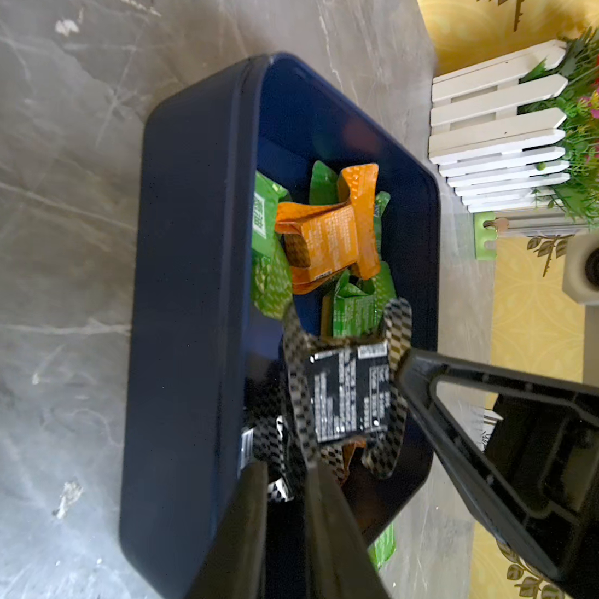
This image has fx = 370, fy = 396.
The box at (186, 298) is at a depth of 12.3 centimeters.
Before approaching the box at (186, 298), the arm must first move 3.2 centimeters to the left and 2.6 centimeters up.
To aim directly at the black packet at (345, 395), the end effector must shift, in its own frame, down.
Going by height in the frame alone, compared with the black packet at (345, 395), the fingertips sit lower.
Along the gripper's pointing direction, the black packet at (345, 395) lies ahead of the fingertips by 5.9 centimeters.
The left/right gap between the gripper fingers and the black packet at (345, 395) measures 2.8 centimeters to the right.
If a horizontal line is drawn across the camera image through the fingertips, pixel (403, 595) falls below it.
